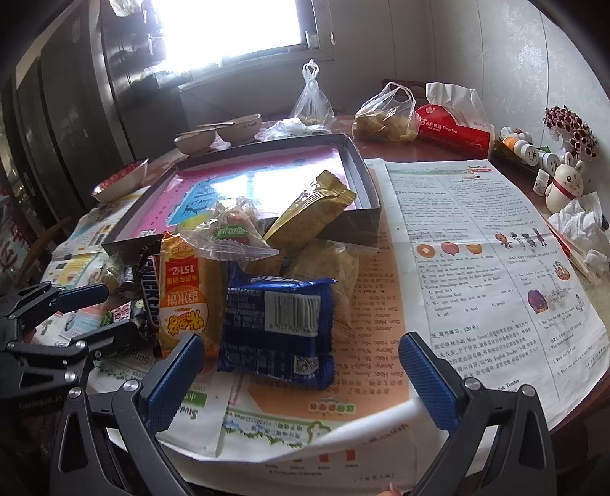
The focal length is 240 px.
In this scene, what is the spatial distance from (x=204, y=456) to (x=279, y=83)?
1.453 metres

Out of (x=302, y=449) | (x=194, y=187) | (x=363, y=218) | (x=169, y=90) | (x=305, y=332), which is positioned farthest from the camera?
(x=169, y=90)

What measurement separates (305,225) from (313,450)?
0.427 ft

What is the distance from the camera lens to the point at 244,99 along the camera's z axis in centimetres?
106.7

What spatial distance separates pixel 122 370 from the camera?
0.134 meters

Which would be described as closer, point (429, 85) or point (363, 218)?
point (363, 218)

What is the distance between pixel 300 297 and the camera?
116 mm

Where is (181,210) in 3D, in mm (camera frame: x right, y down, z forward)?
(-160, -75, 274)

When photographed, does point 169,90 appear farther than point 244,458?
Yes

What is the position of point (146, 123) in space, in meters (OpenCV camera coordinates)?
(-0.737, -0.678, 0.771)

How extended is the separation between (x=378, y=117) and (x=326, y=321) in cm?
44.4

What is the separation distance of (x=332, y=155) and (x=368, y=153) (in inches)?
3.76

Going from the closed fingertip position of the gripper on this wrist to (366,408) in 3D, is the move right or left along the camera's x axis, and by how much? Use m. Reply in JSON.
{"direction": "right", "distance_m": 0.035}

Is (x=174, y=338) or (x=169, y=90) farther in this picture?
(x=169, y=90)

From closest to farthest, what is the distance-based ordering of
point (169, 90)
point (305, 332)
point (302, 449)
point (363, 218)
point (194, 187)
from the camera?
point (302, 449) → point (305, 332) → point (363, 218) → point (194, 187) → point (169, 90)

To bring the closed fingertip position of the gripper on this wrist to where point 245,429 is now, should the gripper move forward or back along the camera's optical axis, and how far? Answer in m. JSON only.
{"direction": "back", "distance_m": 0.021}

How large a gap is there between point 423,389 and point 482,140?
46.4cm

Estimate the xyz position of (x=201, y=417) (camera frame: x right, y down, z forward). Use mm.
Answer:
(-61, 92, 111)

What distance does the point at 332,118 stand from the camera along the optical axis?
452 mm

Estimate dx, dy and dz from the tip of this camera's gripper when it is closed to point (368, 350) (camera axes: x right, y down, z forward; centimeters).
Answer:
(4.0, 1.6, 0.7)

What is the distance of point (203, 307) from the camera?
0.137m

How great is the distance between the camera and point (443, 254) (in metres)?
0.182

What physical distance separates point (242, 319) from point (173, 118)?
138.4cm

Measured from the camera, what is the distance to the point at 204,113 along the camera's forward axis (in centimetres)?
110.1

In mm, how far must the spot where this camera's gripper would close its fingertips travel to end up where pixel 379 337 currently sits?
51

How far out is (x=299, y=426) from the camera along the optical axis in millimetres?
108

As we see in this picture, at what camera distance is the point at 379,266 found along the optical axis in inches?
7.18
